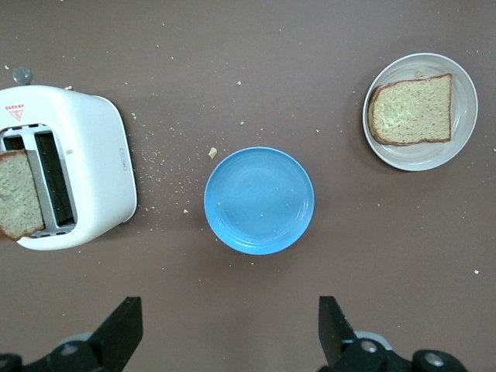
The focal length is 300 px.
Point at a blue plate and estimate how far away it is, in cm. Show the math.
Location: (260, 200)
Opposite edges: (204, 200), (314, 200)
Apparent size = 314 - 204 = 110 px
Real size: about 19.8 cm
Depth = focal length * real size / apparent size = 300 * 19.8 / 110 = 54.0 cm
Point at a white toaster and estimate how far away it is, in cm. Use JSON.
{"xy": [85, 154], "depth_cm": 40.1}
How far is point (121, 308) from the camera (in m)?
0.134
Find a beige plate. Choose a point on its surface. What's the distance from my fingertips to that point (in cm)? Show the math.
Where the fingertips would meet: at (231, 302), depth: about 16.4 cm
Beige plate: at (465, 108), depth: about 51.5 cm
Ahead = object depth - fingertip depth = 51.5 - 16.4 = 35.1 cm
Right of the fingertips: about 38.2 cm
Down from the fingertips: about -20.2 cm
Total distance = sqrt(ahead^2 + right^2 + down^2) = sqrt(35.1^2 + 38.2^2 + (-20.2)^2) = 55.7 cm
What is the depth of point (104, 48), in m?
0.520
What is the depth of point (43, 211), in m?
0.407
